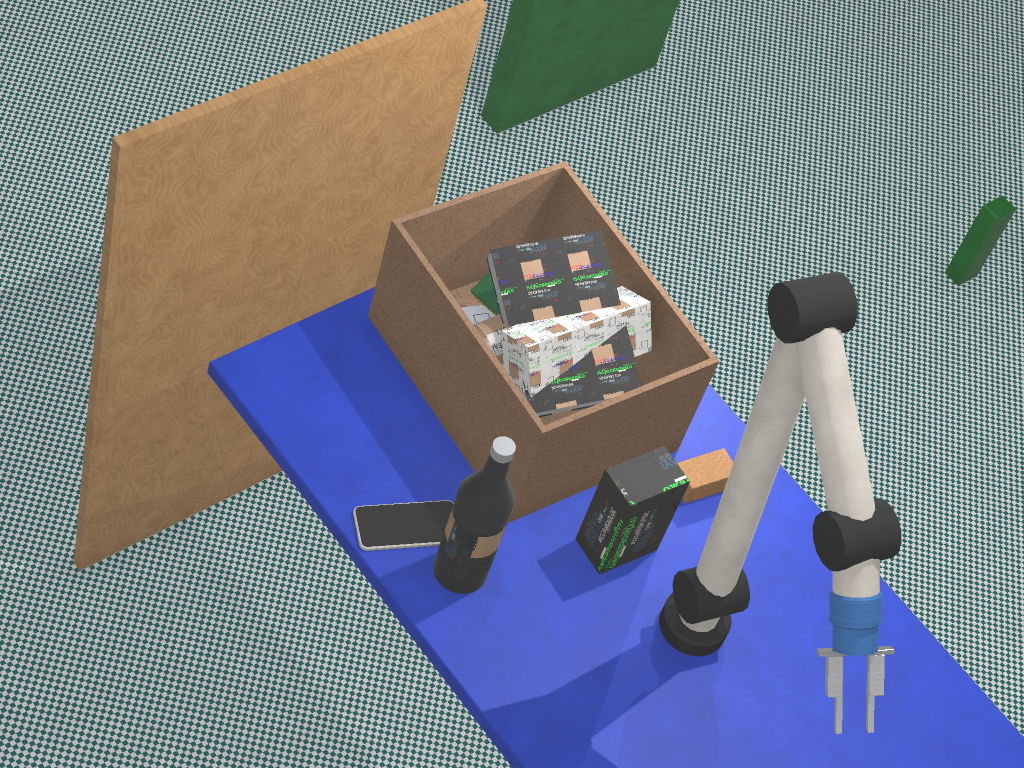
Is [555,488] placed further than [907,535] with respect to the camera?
No

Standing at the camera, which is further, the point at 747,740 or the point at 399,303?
the point at 399,303

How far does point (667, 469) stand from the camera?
2.96 metres

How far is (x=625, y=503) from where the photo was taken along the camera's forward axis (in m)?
2.92

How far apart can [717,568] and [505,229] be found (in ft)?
2.17

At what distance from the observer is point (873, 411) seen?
14.945 feet

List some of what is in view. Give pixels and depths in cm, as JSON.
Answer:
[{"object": "book", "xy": [562, 292], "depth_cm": 307.3}, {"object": "box", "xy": [706, 474], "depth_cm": 314.5}]

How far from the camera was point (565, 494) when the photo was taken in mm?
3105

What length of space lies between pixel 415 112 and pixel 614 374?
67.2cm

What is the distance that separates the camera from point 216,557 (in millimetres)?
4017

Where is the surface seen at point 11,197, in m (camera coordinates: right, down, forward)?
(-1.013, -0.378, 4.421)

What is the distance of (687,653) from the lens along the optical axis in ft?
9.83

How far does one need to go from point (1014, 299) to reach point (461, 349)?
2.17 m

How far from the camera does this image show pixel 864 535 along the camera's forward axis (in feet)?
8.48

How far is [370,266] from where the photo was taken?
3.78 m

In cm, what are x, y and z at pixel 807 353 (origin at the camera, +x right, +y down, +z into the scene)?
(34.7, -3.6, 256.0)

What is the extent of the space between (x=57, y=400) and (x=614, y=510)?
1.57 meters
